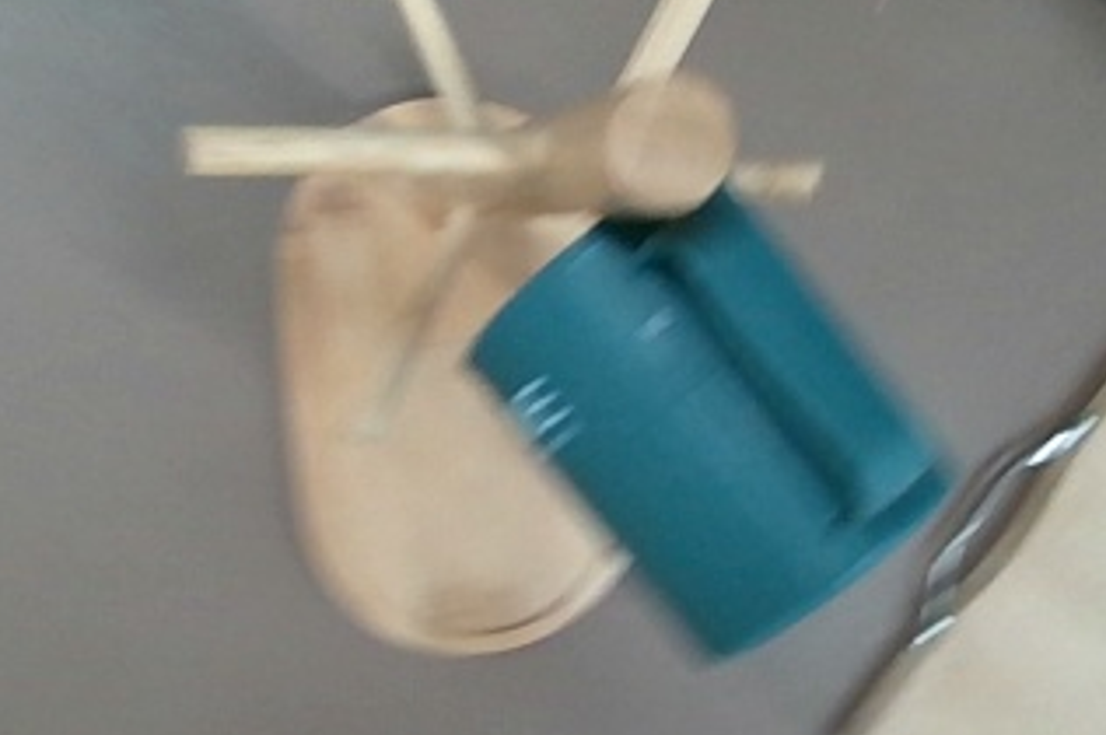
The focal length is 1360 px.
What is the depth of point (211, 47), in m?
0.505
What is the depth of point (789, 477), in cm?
29.3
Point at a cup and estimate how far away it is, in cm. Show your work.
Pixel: (722, 432)
Edges: (581, 244), (845, 583)
Size in the image = sqrt((845 - 581)^2 + (583 - 244)^2) = 430 px
True size ≈ 9.4 cm
Distance = focal length * true size / size in the image = 1360 * 9.4 / 430 = 29.7 cm
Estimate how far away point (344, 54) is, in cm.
51.4
